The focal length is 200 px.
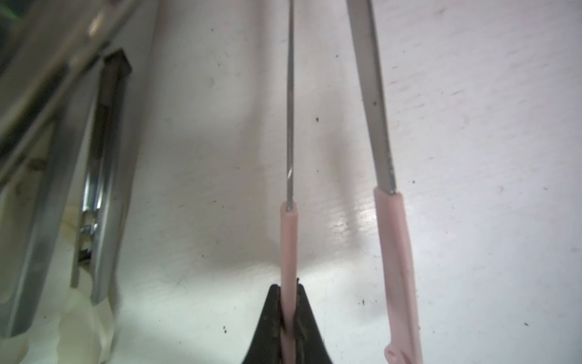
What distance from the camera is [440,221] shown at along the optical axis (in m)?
0.10

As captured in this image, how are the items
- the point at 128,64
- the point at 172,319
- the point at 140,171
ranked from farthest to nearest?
the point at 172,319 > the point at 140,171 > the point at 128,64

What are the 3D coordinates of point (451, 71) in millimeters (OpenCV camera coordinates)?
(69, -42, 86)

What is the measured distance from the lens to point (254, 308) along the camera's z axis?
0.377 ft

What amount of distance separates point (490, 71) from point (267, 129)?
0.10m

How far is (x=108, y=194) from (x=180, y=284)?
0.184ft

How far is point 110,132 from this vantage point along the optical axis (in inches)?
3.09

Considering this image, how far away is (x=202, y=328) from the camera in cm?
11.7

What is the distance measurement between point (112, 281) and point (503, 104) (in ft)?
0.67

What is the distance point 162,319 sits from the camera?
11.5 cm

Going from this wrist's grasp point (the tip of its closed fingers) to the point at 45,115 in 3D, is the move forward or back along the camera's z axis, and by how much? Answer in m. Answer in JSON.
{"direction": "back", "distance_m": 0.034}

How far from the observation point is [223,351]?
0.12 metres

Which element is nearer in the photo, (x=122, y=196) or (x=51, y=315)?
(x=122, y=196)

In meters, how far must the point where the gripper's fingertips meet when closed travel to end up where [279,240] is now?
0.02

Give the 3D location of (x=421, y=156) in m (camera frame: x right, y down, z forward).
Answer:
(0.062, -0.010, 0.094)

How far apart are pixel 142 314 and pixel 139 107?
0.344 feet

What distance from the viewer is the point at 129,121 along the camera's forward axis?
8.2cm

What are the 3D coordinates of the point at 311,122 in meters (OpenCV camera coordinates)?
(0.011, -0.024, 0.090)

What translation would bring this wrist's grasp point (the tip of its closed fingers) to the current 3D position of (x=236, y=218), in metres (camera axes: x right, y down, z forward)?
(-0.025, -0.032, 0.006)

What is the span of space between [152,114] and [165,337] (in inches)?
4.58

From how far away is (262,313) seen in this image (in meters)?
0.07

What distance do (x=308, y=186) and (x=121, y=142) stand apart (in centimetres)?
8.0

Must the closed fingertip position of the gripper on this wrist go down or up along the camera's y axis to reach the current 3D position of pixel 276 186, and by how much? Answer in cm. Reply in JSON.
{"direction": "up", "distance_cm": 4.7}

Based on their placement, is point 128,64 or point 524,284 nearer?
point 128,64

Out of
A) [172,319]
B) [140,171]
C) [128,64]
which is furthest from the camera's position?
[172,319]

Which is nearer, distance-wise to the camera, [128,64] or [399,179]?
[128,64]

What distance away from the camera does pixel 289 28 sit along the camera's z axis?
81 mm
